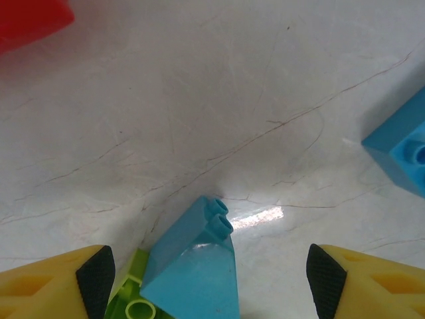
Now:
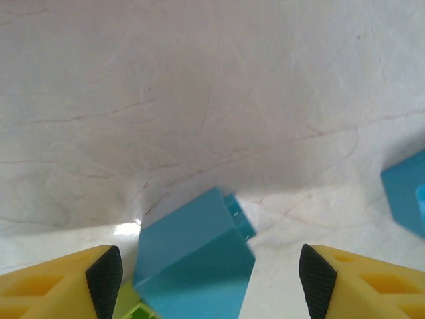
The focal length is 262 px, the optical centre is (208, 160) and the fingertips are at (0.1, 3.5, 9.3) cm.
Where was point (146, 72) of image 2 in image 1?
[114, 119]
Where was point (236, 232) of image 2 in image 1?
[210, 235]
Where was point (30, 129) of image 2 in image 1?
[46, 187]
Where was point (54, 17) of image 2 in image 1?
[37, 102]
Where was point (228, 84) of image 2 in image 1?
[183, 108]
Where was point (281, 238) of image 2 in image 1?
[280, 226]
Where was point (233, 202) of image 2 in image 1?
[215, 206]
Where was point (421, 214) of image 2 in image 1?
[407, 177]
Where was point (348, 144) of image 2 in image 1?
[315, 125]
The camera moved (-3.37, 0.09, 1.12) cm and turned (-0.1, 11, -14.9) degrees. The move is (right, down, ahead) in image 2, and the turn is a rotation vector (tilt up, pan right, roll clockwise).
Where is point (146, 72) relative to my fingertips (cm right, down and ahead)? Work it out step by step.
Match in image 1: (114, 119)
Lens distortion: small
With the camera's turn undone = (114, 119) rotated by (0.1, -11, 14.9) degrees = (68, 83)
Shift in x = 68 - 146 = -78 px
Pixels from centre = 68 - 208 = -140 px
Depth = (focal length · move right - pixels from centre · move ahead) / shift = (262 · (-3.37) - (-140) · 1.12) / (-78) = (-882.94 - (-156.8)) / (-78) = -726.14 / (-78) = 9.3 cm
Right of the camera = (x - centre x) · depth / focal length = (146 - 208) · 9.3 / 262 = -2.2 cm
Down from the camera = (y - centre y) · depth / focal length = (72 - 160) · 9.3 / 262 = -3.1 cm
From the fingertips = (right, down, depth) - fingertips = (-2.2, -3.1, 9.3) - (0.1, 3.5, 9.3) = (-2.3, -6.6, 0.0) cm
Between the fingers? no
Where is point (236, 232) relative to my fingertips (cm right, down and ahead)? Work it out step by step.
Match in image 1: (210, 235)
Lens distortion: small
With the camera's turn undone = (210, 235) rotated by (0.1, -11, 14.9) degrees = (140, 228)
Shift in x = 140 - 236 = -96 px
Pixels from centre = 140 - 208 = -68 px
Depth = (focal length · move right - pixels from centre · move ahead) / shift = (262 · (-3.37) - (-68) · 1.12) / (-96) = (-882.94 - (-76.16)) / (-96) = -806.78 / (-96) = 8.4 cm
Right of the camera = (x - centre x) · depth / focal length = (236 - 208) · 8.4 / 262 = 0.9 cm
Down from the camera = (y - centre y) · depth / focal length = (232 - 160) · 8.4 / 262 = 2.3 cm
From the fingertips = (right, down, depth) - fingertips = (0.9, 2.3, 8.4) - (0.1, 3.5, 9.3) = (0.8, -1.2, -0.9) cm
Between the fingers? maybe
